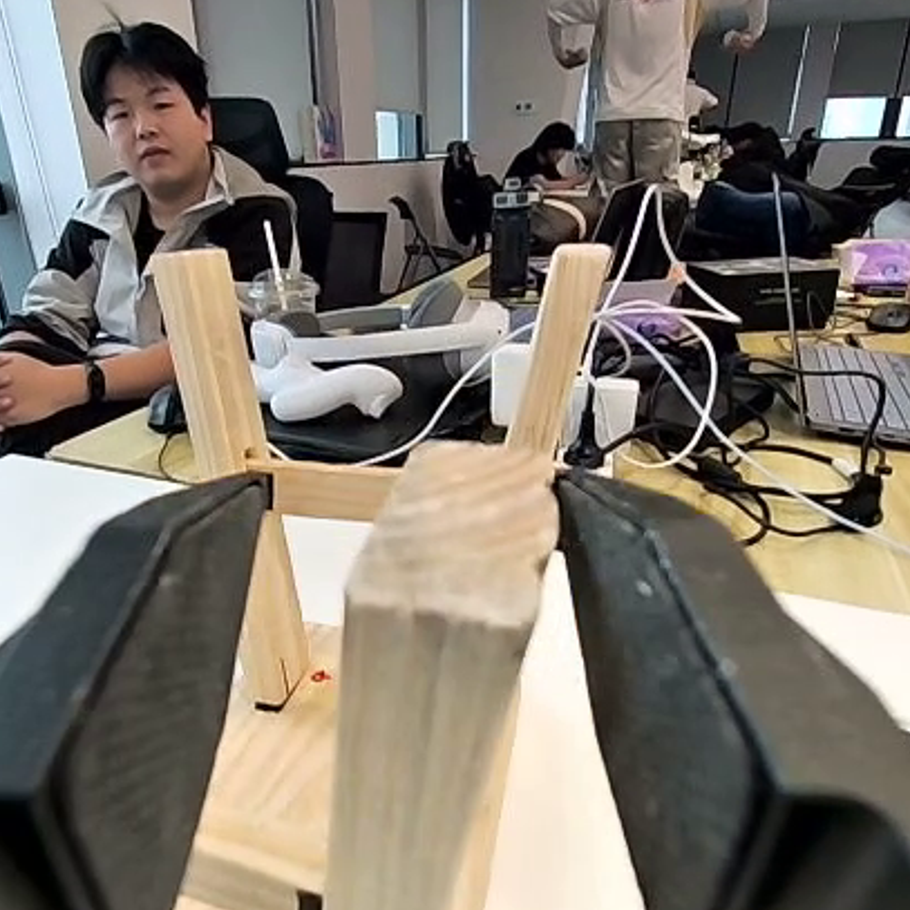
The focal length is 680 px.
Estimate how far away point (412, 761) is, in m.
0.100
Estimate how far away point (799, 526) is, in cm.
52.8
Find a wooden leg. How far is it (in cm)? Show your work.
Location: (441, 609)
Opposite edges: (342, 675), (504, 717)
Apparent size = sqrt((504 - 342)^2 + (717 - 675)^2) = 167 px
Real size ≈ 2.3 cm
Depth = focal length * real size / apparent size = 680 * 2.3 / 167 = 9.4 cm
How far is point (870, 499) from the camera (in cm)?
53.4
